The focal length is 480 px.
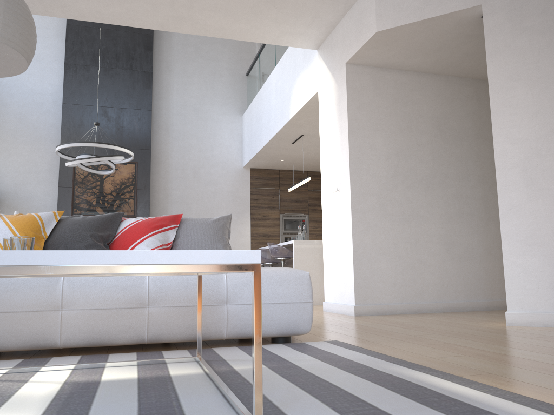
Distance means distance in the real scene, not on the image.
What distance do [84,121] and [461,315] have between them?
6.88 metres

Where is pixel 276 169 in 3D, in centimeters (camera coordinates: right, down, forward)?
(-2, -75, 959)

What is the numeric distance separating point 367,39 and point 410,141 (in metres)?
1.15

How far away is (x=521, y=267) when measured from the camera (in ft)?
11.4

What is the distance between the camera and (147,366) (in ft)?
6.68

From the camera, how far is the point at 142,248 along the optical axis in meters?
3.09

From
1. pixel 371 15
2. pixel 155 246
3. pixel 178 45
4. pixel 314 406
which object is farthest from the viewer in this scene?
pixel 178 45

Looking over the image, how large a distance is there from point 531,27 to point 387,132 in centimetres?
159

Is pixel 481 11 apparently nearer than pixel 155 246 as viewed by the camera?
No

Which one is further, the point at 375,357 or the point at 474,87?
the point at 474,87

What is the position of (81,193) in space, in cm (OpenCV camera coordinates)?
(-333, -24, 816)

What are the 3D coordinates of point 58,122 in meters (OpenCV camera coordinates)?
(-3.89, -1.51, 8.53)

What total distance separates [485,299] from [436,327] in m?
1.77

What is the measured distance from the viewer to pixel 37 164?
8341mm

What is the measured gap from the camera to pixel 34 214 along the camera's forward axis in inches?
121

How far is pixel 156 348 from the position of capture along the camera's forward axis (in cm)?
262

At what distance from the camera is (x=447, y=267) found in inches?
191

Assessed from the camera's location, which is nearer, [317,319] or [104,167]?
[317,319]

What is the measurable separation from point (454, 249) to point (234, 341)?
2923 mm

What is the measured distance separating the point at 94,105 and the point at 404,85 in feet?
18.8

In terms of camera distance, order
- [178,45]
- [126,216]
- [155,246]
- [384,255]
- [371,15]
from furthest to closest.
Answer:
[178,45] > [126,216] > [384,255] > [371,15] > [155,246]

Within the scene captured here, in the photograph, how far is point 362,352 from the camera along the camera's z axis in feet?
7.53

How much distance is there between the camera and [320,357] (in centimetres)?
216
